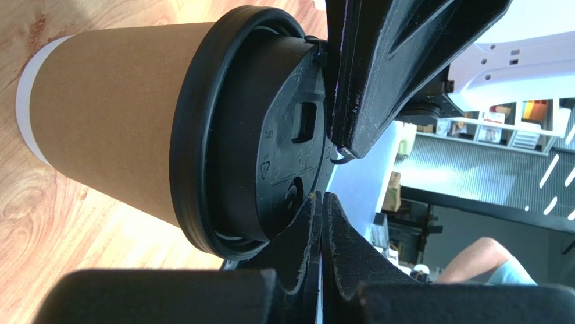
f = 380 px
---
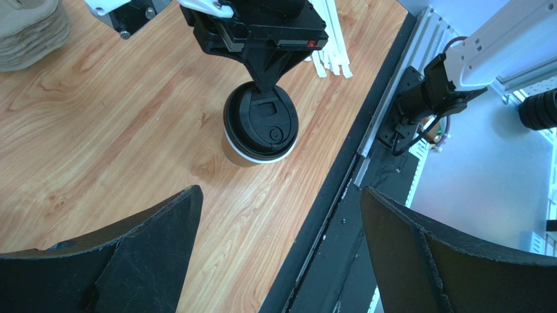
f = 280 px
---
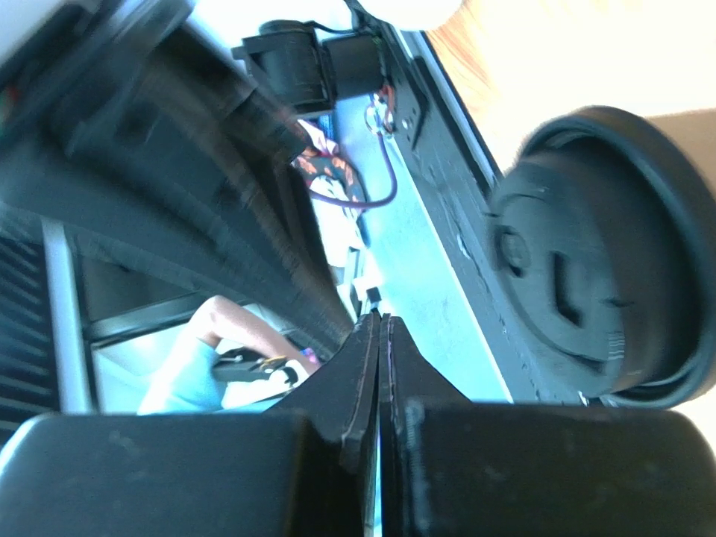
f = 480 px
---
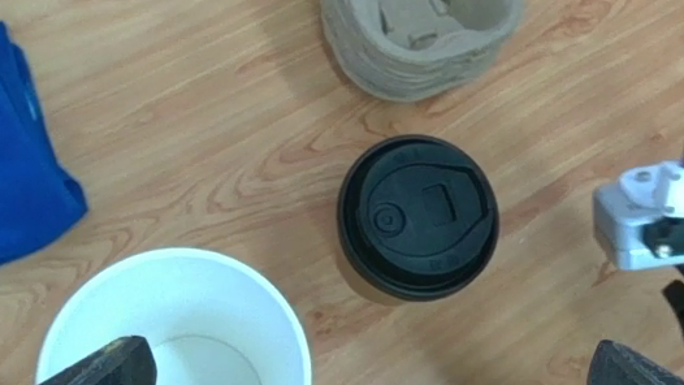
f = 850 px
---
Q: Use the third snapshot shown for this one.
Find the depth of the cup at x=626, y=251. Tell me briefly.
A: 11.0 cm, roughly.
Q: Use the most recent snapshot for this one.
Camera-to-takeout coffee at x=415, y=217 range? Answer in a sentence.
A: It's roughly 43.7 cm from the lens.
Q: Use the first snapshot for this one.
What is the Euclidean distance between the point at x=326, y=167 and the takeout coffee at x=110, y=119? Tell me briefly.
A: Straight line: 8.2 cm.
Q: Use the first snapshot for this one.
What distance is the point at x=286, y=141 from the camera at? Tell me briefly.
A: 11.9 cm.
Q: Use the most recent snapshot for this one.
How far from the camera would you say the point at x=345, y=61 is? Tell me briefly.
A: Depth: 52.0 cm.
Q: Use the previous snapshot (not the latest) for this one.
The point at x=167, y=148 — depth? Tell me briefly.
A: Maybe 12.5 cm.
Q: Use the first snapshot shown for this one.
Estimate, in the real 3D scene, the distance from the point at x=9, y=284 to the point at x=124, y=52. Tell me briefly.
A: Somewhere around 10.8 cm.
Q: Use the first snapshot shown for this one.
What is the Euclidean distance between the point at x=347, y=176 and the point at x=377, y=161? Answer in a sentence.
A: It's about 22.5 cm.
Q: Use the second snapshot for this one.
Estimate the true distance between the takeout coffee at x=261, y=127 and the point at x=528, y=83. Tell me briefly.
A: About 73.5 cm apart.
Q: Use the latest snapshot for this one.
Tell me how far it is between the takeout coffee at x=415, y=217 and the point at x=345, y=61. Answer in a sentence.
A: It's about 12.9 cm.
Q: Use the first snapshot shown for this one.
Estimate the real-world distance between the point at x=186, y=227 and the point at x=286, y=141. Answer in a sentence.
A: I'd say 3.9 cm.
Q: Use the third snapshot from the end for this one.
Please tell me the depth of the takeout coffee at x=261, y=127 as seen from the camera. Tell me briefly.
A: Depth: 29.7 cm.
